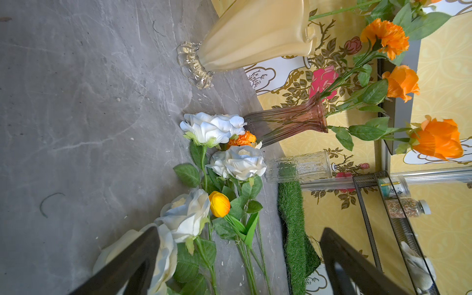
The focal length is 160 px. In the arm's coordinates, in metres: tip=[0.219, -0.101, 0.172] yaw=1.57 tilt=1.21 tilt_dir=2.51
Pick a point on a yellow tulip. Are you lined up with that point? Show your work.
Yellow tulip: pixel (220, 206)
Going straight down, the gripper lands at: (107, 226)
Gap right in the image ~ 0.140 m
Gap up in the image ~ 0.023 m
Image right, in the arm's axes = (cos(yaw), sin(yaw)) = (cos(1.57), sin(1.57)) = (0.001, 1.000)
Image up, in the arm's axes = (-sin(yaw), cos(yaw)) = (-1.000, 0.001)
Move = gap right * image right + gap up * image up = 0.140 * (0.001, 1.000) + 0.023 * (-1.000, 0.001) = (-0.023, 0.140) m
Target = tip + move = (0.219, -0.101) + (-0.023, 0.140) = (0.196, 0.039) m
Distance to move = sqrt((-0.023)**2 + 0.140**2) = 0.142 m
Lined up (within 0.02 m)? 0.142 >= 0.02, so no
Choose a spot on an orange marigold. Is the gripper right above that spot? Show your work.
Orange marigold: pixel (384, 30)
Going straight down, the gripper lands at: (107, 226)
Gap right in the image ~ 0.201 m
Gap up in the image ~ 0.276 m
Image right, in the arm's axes = (cos(yaw), sin(yaw)) = (cos(1.57), sin(1.57)) = (0.001, 1.000)
Image up, in the arm's axes = (-sin(yaw), cos(yaw)) = (-1.000, 0.001)
Move = gap right * image right + gap up * image up = 0.201 * (0.001, 1.000) + 0.276 * (-1.000, 0.001) = (-0.276, 0.201) m
Target = tip + move = (0.219, -0.101) + (-0.276, 0.201) = (-0.057, 0.100) m
Distance to move = sqrt((-0.276)**2 + 0.201**2) = 0.341 m
Lined up (within 0.02 m)? 0.341 >= 0.02, so no
